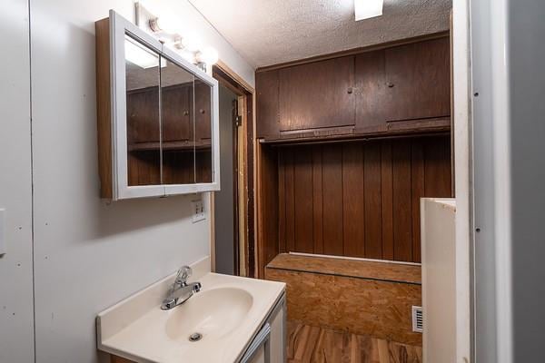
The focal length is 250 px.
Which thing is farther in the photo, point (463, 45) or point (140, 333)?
point (140, 333)

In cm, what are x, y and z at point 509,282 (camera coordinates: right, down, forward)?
(26, 11, 27)

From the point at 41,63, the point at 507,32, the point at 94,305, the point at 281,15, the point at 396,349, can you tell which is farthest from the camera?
the point at 396,349

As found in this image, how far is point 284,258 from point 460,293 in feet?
6.56

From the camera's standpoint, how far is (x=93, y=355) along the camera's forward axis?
2.73 feet

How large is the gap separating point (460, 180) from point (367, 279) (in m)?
1.68

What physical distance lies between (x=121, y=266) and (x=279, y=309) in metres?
0.72

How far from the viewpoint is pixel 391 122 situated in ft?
5.75

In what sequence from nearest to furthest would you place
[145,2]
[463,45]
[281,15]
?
1. [463,45]
2. [145,2]
3. [281,15]

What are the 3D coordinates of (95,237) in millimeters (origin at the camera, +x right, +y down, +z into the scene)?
(-593, 188, 838)

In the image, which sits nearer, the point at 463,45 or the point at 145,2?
the point at 463,45

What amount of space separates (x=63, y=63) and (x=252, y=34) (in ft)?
3.75

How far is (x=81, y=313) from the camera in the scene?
0.79 meters

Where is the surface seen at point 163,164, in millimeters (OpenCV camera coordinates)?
(-453, -69, 1032)

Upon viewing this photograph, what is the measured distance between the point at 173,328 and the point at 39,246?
0.59 meters

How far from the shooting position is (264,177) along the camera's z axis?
2145 millimetres

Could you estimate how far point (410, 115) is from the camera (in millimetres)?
1711

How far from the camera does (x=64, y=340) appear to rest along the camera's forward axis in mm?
748

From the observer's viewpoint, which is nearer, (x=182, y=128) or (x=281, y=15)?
(x=182, y=128)

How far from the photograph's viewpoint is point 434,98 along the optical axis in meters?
1.66

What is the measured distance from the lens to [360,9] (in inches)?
53.7

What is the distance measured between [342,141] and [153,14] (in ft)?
5.02

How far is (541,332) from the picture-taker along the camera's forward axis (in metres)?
0.26
